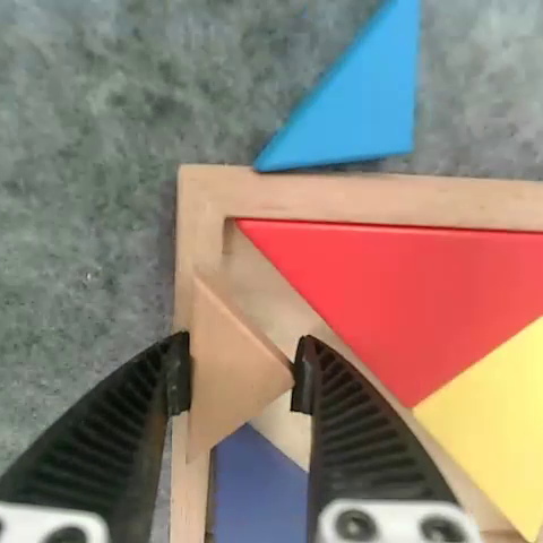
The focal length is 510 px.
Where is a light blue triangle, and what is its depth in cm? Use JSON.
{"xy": [360, 102], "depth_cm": 10.5}
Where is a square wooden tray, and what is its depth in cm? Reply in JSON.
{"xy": [348, 196], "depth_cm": 11.0}
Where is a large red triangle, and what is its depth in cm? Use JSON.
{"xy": [417, 294], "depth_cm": 12.0}
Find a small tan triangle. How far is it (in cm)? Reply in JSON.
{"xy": [226, 390], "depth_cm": 11.4}
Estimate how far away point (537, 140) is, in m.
0.118
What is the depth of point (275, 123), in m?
0.114
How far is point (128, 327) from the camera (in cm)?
13.0
